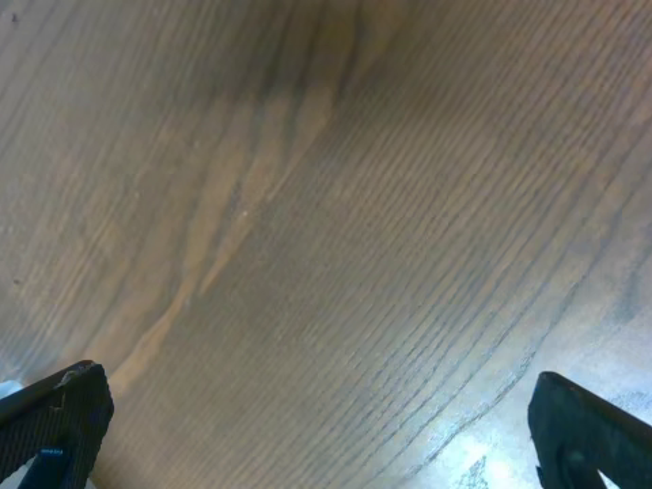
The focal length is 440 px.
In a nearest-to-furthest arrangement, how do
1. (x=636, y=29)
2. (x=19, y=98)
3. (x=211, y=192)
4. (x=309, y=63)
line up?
(x=636, y=29) → (x=309, y=63) → (x=211, y=192) → (x=19, y=98)

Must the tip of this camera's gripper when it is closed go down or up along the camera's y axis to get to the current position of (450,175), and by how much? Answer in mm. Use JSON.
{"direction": "up", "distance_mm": 70}

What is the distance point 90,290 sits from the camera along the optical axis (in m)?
0.308

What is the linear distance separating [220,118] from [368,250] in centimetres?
12.1

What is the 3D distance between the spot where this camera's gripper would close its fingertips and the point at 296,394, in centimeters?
18.2

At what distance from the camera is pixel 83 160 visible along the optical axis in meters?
0.300

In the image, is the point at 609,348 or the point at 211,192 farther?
the point at 211,192

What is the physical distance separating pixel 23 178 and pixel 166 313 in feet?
0.504

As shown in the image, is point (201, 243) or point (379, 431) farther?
point (201, 243)

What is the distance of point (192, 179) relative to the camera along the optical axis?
277 mm

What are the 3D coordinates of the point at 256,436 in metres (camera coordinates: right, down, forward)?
(-0.044, 0.122, 0.278)

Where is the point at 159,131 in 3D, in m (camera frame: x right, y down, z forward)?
(-0.108, -0.073, 0.281)

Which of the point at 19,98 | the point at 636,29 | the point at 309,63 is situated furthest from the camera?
the point at 19,98

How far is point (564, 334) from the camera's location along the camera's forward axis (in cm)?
22.2

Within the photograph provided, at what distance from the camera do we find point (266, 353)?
27.1 centimetres

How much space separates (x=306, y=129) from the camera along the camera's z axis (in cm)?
25.2

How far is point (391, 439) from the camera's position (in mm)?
252

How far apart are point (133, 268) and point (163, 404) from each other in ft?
0.311

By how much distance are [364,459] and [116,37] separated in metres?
0.310

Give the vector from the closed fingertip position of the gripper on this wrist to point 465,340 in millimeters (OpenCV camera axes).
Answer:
(77, 16, 141)

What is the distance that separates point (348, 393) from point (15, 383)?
0.270 m

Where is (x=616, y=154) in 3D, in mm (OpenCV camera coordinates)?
(136, -43, 209)

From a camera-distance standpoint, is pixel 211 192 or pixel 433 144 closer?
pixel 433 144

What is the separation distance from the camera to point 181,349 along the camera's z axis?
28.9cm

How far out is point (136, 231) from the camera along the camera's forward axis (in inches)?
11.50

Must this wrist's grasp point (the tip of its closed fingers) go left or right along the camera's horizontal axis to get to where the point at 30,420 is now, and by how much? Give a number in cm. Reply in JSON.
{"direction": "left", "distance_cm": 4.7}
